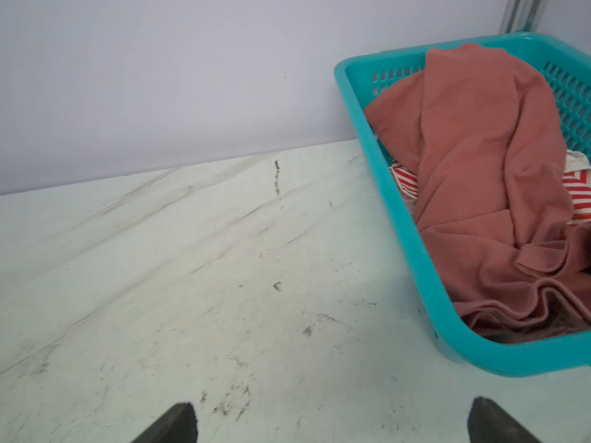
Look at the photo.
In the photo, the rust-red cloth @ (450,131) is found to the right of the gripper.
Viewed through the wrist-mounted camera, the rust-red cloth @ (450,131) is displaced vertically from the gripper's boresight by 54mm up.
